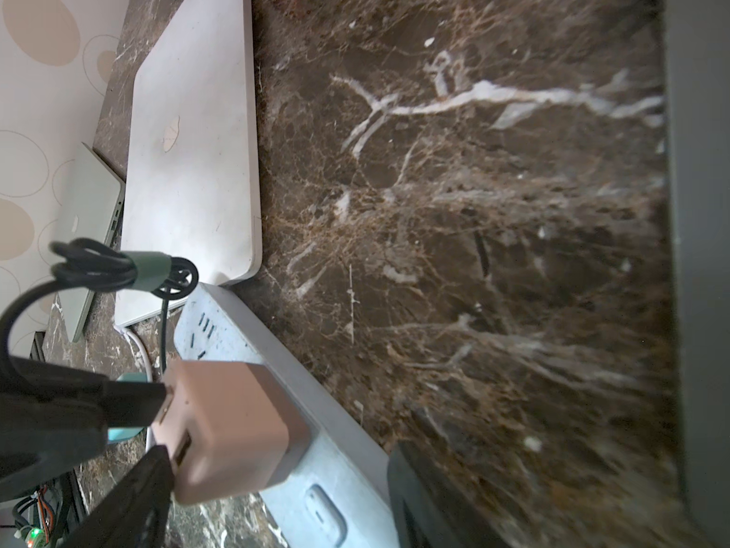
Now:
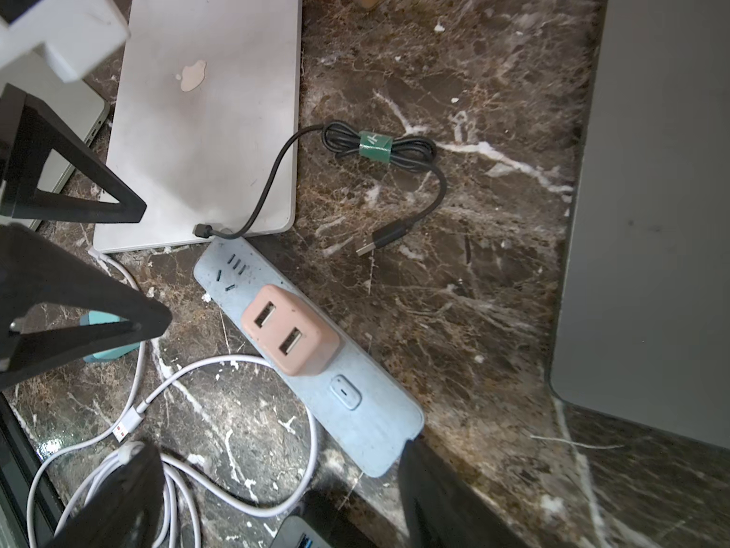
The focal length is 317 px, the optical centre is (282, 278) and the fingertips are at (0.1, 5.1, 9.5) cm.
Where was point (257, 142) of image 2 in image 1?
[219, 181]
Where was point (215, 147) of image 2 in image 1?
[188, 199]
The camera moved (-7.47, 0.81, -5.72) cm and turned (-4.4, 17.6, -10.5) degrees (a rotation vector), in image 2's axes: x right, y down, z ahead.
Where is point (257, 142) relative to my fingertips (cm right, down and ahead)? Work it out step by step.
Same point in image 1: (219, 181)
Lens distortion: small
Without the rotation = (219, 181) rotated by (4.4, -17.6, 10.5) degrees = (129, 120)
Disparity in x = 129 - 257 = -128 px
Pixels from centre = 129 - 282 = -153 px
Depth = (focal length · move right - pixels from centre · move ahead) / disparity = (317 · (-7.47) - (-153) · (-5.72)) / (-128) = (-2367.99 - 875.16) / (-128) = -3243.15 / (-128) = 25.3 cm
Right of the camera ≈ -2.0 cm
Down from the camera ≈ -10.1 cm
From the fingertips = (right, down, depth) - fingertips = (-2.0, -10.1, 25.3) - (0.1, 5.1, 9.5) = (-2.1, -15.2, 15.8) cm
If I closed now, would that point be between the fingertips? no
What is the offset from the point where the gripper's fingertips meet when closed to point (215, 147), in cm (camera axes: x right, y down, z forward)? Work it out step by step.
Same point in image 1: (188, 199)
Lens distortion: small
Without the rotation = (188, 199) rotated by (4.4, -17.6, 10.5) degrees = (86, 130)
Disparity in x = 86 - 215 = -129 px
Pixels from centre = 86 - 282 = -196 px
Depth = (focal length · move right - pixels from centre · move ahead) / disparity = (317 · (-7.47) - (-196) · (-5.72)) / (-129) = (-2367.99 - 1121.12) / (-129) = -3489.11 / (-129) = 27.0 cm
Right of the camera ≈ -5.7 cm
Down from the camera ≈ -10.4 cm
From the fingertips = (right, down, depth) - fingertips = (-5.7, -10.4, 27.0) - (0.1, 5.1, 9.5) = (-5.8, -15.5, 17.5) cm
If I closed now, would that point be between the fingertips? no
